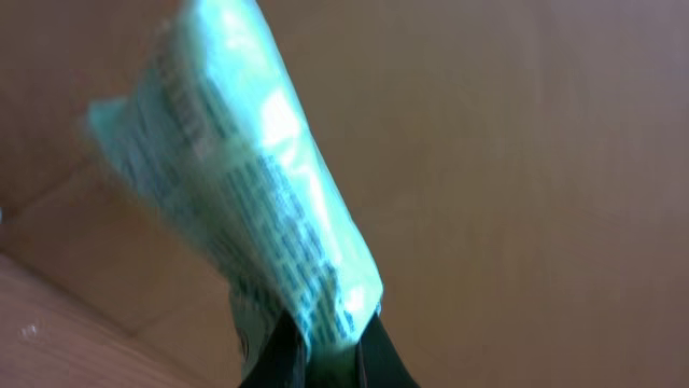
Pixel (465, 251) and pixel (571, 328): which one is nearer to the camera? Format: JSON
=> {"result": "pixel (465, 251)"}
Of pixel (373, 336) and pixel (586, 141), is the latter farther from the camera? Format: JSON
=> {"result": true}
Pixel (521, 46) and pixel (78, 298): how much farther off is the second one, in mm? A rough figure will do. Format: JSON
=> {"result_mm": 69}
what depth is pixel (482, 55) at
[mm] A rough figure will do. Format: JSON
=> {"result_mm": 233}
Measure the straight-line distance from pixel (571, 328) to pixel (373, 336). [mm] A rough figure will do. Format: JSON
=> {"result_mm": 419}
